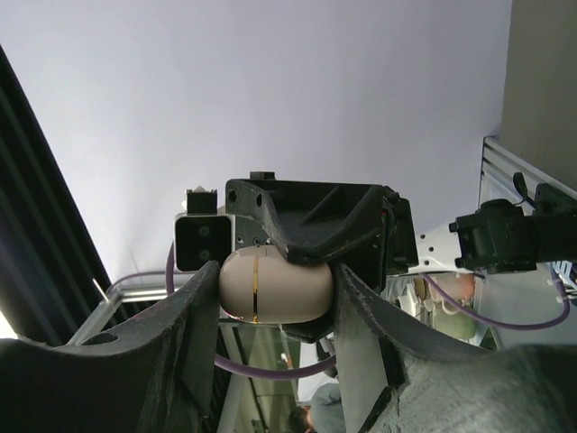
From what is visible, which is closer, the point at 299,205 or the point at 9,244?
the point at 299,205

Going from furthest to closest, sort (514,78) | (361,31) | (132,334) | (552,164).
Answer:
(361,31) > (514,78) > (552,164) > (132,334)

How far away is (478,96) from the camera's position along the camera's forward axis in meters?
0.652

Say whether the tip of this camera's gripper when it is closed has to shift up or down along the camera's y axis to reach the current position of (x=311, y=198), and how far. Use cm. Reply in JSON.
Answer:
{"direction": "up", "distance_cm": 3.2}

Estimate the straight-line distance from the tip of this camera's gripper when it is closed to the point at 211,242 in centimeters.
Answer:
12.6

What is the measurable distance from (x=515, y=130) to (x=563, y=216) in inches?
8.51

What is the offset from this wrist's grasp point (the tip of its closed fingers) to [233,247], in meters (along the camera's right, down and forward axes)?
(-0.038, 0.001, 0.120)

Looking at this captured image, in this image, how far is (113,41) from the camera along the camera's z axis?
654 mm

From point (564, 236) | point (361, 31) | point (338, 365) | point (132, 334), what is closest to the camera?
point (132, 334)

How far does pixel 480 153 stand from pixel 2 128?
217.1 cm

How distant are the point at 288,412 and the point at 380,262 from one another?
4785 mm

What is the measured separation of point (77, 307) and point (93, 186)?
183.8cm

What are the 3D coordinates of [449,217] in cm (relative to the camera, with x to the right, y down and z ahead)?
(35.5, -0.3, 77.5)

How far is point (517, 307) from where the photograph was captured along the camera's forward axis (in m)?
0.648

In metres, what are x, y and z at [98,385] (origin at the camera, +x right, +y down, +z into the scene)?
(-0.027, 0.023, 0.049)

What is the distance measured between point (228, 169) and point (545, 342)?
651 mm

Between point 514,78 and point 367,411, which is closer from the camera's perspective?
point 367,411

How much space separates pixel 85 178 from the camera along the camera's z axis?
0.792 meters

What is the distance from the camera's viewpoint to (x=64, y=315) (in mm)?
2124

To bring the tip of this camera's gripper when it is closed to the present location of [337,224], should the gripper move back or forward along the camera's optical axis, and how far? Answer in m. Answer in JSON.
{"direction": "forward", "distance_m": 0.019}

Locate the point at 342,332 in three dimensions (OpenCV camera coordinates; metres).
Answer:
(0.018, 0.037, 0.115)

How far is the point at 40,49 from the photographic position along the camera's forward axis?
2.198ft

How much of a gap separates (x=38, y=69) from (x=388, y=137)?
705mm

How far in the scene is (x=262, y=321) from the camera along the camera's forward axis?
12.8cm

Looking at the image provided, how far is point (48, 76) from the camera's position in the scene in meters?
0.692

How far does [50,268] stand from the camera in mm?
2051

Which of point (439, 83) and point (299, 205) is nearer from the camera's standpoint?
point (299, 205)
